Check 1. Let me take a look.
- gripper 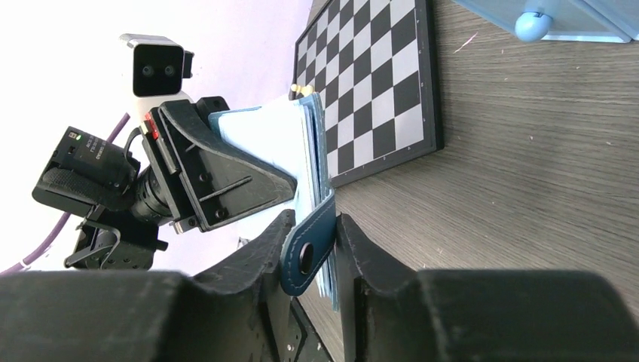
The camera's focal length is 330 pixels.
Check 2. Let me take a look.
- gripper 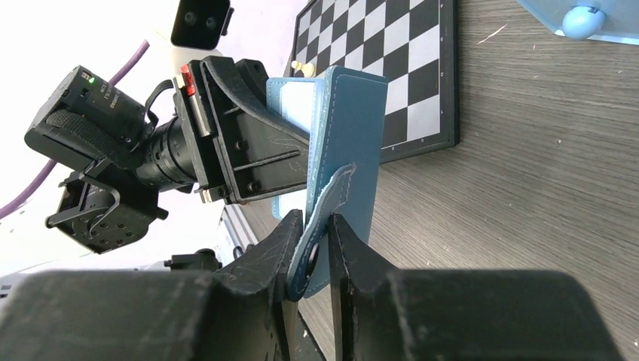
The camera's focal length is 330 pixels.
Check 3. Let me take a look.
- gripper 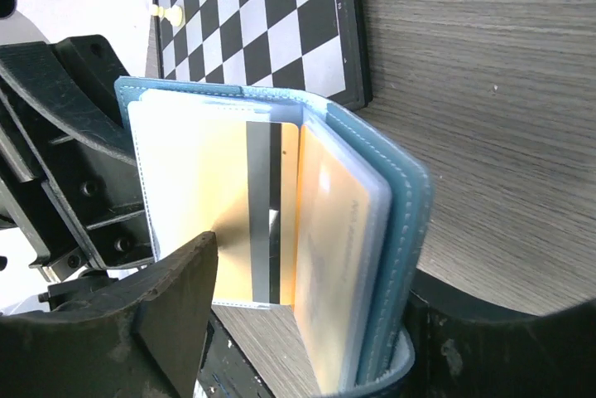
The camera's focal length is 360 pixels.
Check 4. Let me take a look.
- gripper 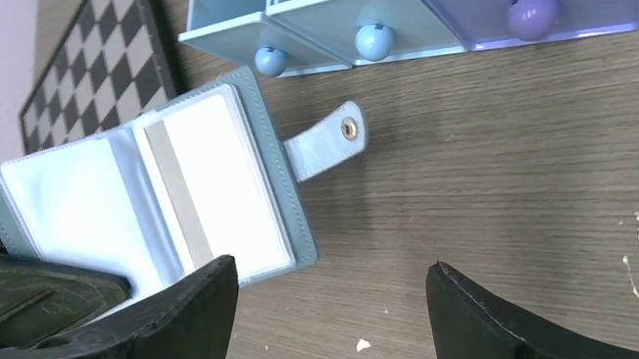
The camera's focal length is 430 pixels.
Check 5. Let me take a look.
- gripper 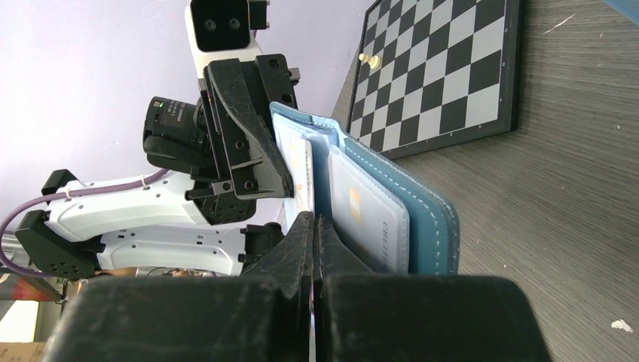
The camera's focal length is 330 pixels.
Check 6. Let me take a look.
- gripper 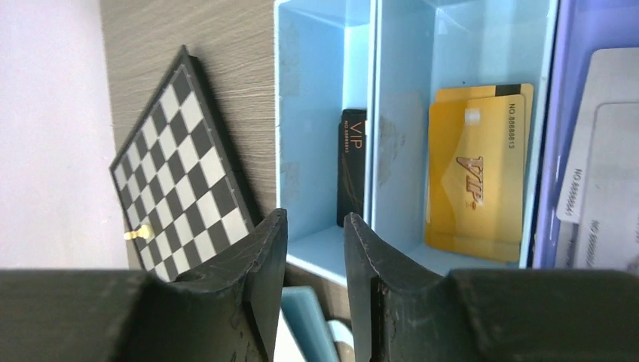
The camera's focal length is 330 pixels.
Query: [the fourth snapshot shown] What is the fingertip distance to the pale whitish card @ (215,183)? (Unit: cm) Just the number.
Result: 9.5
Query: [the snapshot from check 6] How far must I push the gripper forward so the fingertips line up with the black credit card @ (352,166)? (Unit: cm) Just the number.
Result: 9.0
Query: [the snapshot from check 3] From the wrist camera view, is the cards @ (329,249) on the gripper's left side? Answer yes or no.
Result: No.
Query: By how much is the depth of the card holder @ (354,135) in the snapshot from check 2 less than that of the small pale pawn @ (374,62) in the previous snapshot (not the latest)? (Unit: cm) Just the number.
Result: 38.1
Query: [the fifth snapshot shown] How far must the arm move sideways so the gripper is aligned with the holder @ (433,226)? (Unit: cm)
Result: 2.9 right
